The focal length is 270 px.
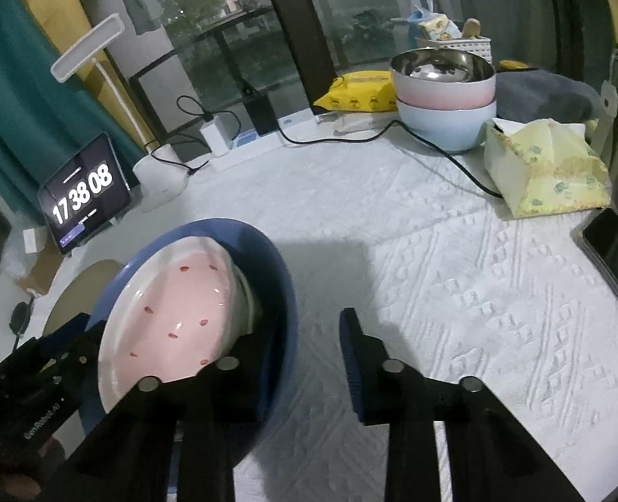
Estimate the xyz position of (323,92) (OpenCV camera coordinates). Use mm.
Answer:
(29, -324, 476)

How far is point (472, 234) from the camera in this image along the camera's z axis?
18.8cm

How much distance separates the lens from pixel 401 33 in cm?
145.2

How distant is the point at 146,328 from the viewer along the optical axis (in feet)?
0.47

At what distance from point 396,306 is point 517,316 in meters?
0.09

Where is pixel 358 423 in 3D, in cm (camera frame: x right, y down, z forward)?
(2.9, 10.3, 13.2)

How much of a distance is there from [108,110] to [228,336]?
52.7 cm

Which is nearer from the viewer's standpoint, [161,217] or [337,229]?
[337,229]

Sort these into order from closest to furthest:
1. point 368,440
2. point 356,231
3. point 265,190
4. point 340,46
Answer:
point 368,440, point 356,231, point 265,190, point 340,46

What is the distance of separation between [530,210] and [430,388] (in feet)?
0.59

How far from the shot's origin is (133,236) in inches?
14.53

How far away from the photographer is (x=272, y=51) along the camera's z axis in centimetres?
146.1

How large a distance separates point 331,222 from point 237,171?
214mm

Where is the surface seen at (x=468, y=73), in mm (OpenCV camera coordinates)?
(175, -193, 205)

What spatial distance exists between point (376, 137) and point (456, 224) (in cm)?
18.3

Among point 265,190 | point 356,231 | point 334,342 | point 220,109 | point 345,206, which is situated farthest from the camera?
point 220,109

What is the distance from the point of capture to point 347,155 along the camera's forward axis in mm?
321

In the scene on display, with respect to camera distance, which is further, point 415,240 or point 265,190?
point 265,190

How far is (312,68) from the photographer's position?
17.29 inches

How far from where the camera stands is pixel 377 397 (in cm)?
7.0

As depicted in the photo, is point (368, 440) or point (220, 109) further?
point (220, 109)

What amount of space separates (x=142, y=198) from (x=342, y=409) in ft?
1.70

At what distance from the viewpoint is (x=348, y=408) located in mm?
141
